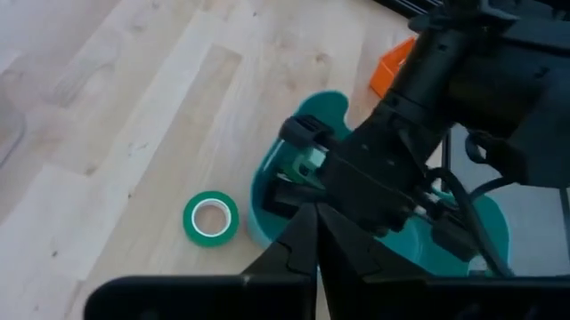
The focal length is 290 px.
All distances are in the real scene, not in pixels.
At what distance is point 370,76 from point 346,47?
2.68 inches

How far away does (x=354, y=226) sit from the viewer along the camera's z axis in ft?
0.278

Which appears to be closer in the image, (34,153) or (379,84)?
(34,153)

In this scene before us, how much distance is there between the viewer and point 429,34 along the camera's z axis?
0.650 ft

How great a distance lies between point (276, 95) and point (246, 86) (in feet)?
0.154

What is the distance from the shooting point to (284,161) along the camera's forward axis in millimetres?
272

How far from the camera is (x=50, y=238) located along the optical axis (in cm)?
28.6

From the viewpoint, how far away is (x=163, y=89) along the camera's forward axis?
0.383 metres

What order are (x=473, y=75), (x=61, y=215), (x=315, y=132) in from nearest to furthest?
(x=473, y=75) → (x=315, y=132) → (x=61, y=215)

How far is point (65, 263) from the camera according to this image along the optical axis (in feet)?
0.927

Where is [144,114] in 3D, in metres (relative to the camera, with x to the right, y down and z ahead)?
(-0.180, -0.062, 0.362)

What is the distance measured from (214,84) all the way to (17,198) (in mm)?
255

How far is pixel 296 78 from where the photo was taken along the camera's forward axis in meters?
0.460

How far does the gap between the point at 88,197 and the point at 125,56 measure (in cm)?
19.5

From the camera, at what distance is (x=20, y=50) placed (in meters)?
0.343

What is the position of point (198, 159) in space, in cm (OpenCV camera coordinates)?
(-11.2, -0.4, 36.3)

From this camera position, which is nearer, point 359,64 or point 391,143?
point 391,143

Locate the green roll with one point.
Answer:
[211, 218]
